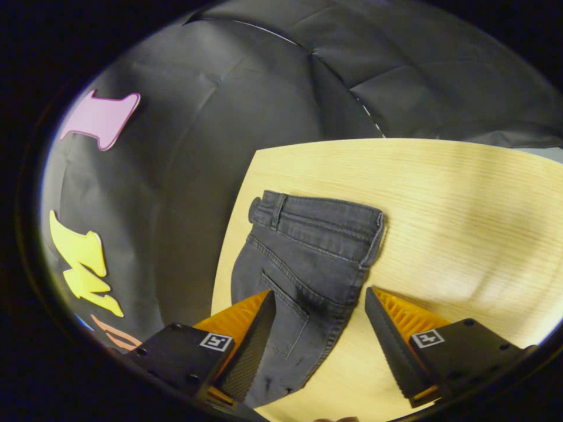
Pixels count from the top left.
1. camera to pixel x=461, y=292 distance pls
6.7 cm
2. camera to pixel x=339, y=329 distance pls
13.3 cm
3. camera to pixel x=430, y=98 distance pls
38.1 cm
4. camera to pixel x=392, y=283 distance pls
11.5 cm
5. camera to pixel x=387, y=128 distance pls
59.6 cm
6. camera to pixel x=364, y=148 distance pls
17.5 cm
